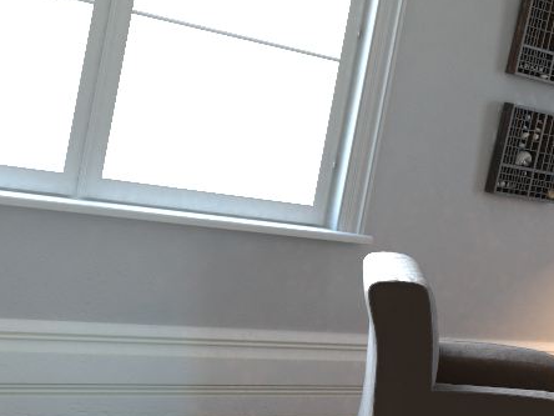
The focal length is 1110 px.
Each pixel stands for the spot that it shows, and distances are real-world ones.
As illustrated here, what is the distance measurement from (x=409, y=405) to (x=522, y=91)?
230 centimetres

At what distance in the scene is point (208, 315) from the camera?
423 centimetres

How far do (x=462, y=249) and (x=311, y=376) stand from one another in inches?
38.2

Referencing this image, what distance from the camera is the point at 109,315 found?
3972mm

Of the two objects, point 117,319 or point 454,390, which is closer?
point 454,390

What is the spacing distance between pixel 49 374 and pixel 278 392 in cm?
102

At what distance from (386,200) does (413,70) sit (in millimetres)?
559

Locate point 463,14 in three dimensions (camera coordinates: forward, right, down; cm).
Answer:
(476, 81, -84)

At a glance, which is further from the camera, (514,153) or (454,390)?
(514,153)

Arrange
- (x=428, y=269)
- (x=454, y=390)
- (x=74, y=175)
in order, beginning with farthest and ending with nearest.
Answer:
(x=428, y=269)
(x=74, y=175)
(x=454, y=390)

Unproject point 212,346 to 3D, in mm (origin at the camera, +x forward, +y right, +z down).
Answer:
(4242, -244, 522)

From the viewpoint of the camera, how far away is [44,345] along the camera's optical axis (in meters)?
3.81

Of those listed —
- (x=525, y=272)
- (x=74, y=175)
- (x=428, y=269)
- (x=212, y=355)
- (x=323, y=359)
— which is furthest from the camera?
(x=525, y=272)

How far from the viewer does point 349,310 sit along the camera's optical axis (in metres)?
4.66

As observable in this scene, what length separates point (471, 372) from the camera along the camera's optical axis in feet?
12.5

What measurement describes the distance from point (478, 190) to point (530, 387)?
140 cm

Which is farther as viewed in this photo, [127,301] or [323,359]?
[323,359]

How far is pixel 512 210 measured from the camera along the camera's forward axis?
5.16m

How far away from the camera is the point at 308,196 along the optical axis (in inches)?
184

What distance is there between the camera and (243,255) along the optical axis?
169 inches

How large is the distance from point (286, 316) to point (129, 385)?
74 cm

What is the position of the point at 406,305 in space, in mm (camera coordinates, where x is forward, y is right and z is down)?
(3170, 365, 273)

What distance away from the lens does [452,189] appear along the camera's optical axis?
193 inches
